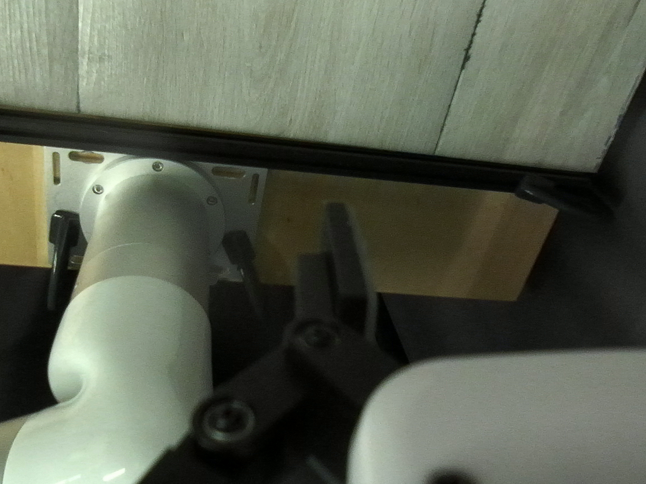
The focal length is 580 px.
**Please compare the surface at <559, 424> and the surface at <472, 3> and say which is nearer to the camera. Format: JSON**
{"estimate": "surface at <559, 424>"}

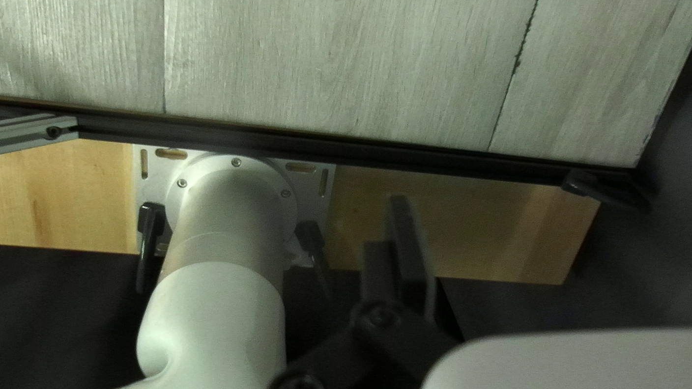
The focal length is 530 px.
**Please compare the surface at <69, 210> and the surface at <100, 332> and say which is nearer to the camera. Format: JSON**
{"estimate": "surface at <69, 210>"}

